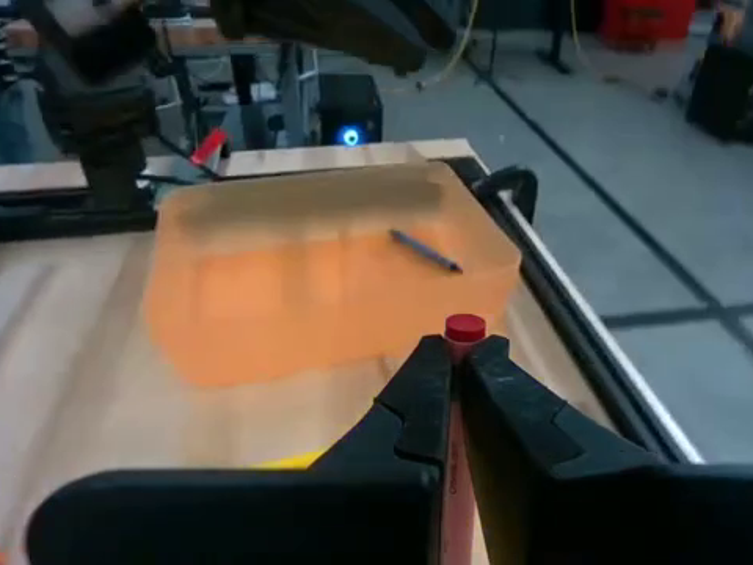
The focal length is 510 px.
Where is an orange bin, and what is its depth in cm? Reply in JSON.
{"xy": [287, 289], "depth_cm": 44.6}
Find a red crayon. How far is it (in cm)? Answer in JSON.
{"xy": [466, 327], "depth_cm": 10.4}
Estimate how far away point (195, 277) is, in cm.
44.2
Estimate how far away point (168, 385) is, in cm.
35.6
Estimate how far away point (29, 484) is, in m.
0.294
